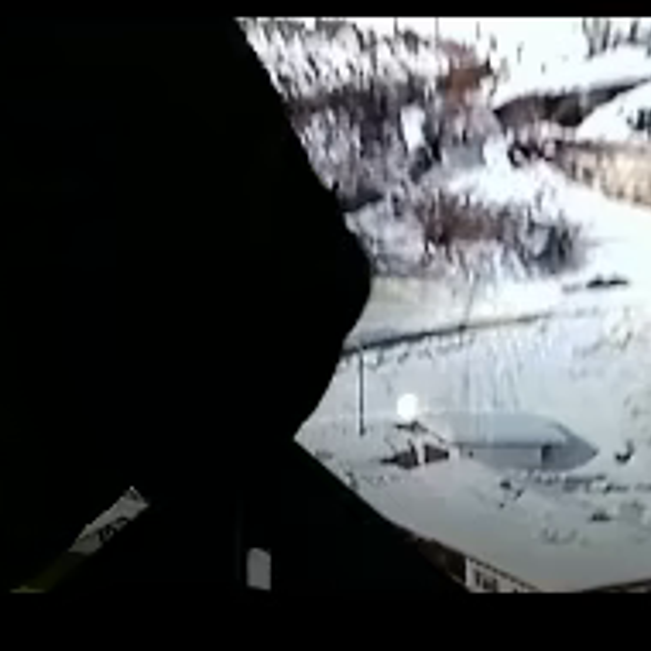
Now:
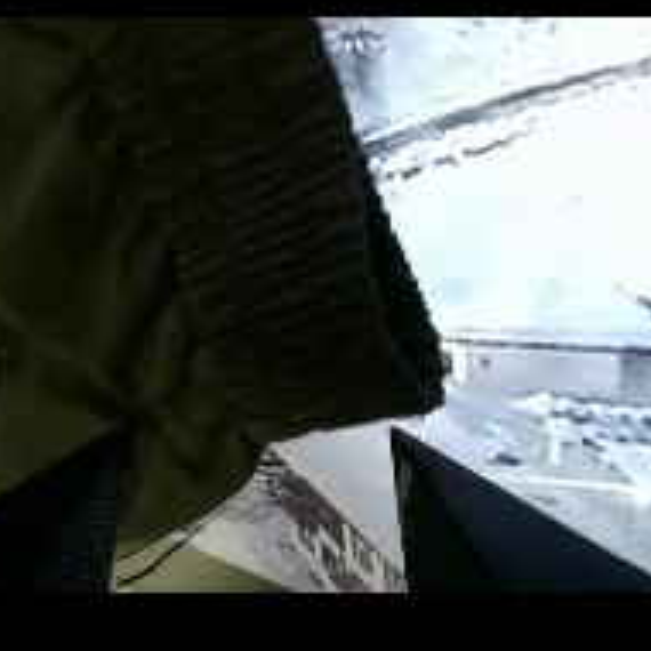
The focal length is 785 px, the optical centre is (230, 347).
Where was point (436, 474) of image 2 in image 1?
on the gripper
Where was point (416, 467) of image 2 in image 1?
on the gripper
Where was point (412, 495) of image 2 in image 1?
on the gripper
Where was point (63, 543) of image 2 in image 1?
on the gripper
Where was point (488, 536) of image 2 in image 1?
on the gripper
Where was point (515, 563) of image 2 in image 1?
on the gripper
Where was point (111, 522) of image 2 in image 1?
on the gripper
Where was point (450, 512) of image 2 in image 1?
on the gripper
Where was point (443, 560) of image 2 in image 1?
on the gripper
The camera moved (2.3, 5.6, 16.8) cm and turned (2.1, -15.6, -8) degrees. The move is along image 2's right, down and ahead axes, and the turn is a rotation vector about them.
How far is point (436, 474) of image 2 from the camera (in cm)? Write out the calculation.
Same point in image 1: it moves with the camera, so can't triangulate
Estimated depth ~ 14.1 cm
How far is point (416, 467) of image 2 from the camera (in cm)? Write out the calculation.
Same point in image 1: it moves with the camera, so can't triangulate
Estimated depth ~ 14.5 cm
